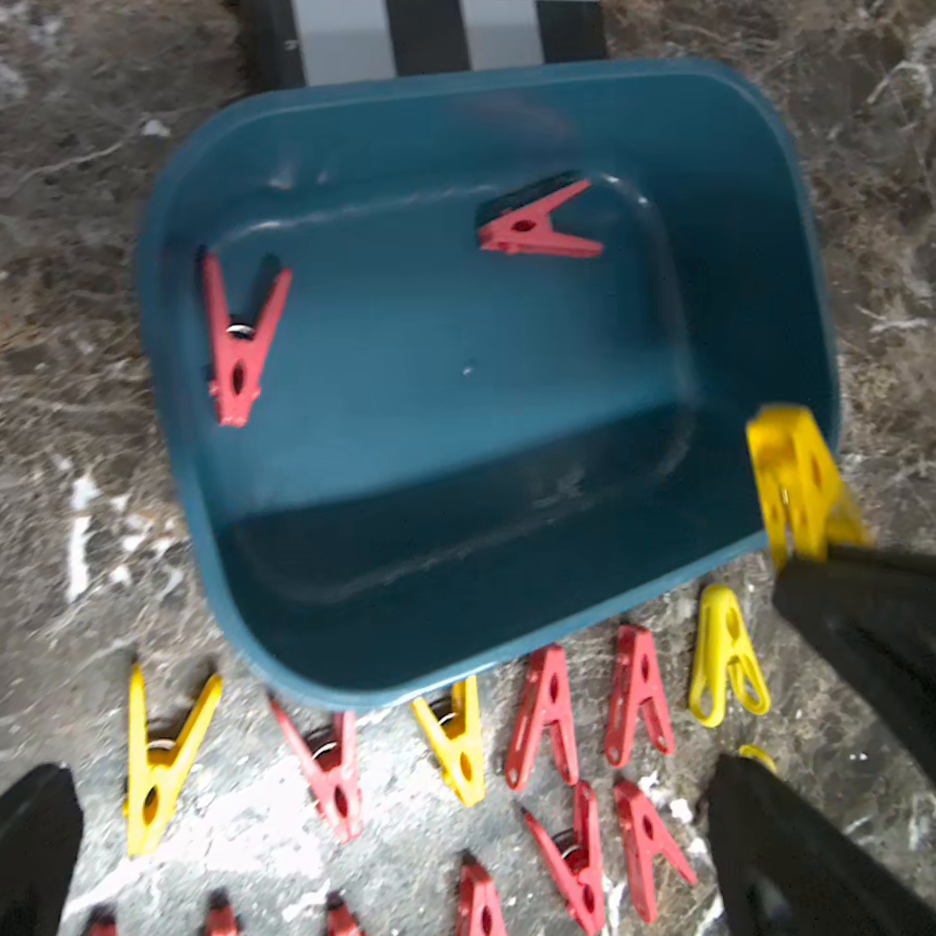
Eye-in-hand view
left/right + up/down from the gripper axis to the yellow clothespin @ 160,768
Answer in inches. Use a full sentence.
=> To line the gripper up with the yellow clothespin @ 160,768 in its own frame, it should move 2.9 inches to the left and 4.1 inches down.
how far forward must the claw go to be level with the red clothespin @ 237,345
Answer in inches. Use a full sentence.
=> The forward distance from the fingertips along the approach axis to the red clothespin @ 237,345 is 5.8 inches.
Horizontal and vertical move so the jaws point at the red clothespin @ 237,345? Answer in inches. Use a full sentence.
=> The horizontal and vertical correction to target the red clothespin @ 237,345 is 2.0 inches to the left and 0.4 inches up.
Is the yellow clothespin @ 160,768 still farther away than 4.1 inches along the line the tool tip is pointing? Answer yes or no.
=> No
